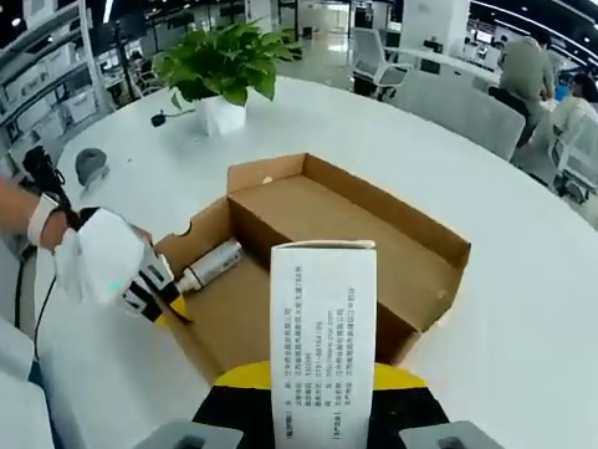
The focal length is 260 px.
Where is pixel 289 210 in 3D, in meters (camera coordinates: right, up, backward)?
(-0.013, 0.018, -0.335)

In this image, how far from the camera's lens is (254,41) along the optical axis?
0.504 meters

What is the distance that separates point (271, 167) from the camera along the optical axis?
0.376 meters

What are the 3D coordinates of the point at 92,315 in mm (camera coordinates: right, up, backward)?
(-345, -140, -316)

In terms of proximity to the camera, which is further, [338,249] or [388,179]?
[388,179]

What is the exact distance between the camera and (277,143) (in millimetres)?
632

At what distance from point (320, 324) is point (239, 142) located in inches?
25.77

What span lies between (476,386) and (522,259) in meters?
0.277

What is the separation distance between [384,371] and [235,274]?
0.305 metres

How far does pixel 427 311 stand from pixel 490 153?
2.254 feet

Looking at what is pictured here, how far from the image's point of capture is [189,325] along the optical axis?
1.006 ft

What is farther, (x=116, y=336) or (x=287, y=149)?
(x=287, y=149)

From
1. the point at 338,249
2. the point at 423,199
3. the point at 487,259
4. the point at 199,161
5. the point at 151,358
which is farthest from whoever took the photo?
the point at 199,161

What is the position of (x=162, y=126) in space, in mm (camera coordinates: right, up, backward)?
(-492, 364, -812)

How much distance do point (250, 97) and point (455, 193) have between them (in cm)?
80.6

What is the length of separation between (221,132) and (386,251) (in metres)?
0.578

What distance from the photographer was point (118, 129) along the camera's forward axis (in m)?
0.894

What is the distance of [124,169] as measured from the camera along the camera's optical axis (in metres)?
0.620

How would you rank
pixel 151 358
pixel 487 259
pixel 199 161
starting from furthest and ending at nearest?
pixel 199 161, pixel 487 259, pixel 151 358

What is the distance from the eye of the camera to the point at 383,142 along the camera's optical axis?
632 millimetres

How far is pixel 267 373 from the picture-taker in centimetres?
8.3

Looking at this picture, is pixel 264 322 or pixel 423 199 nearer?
pixel 264 322

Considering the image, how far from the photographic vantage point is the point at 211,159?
59.7 cm
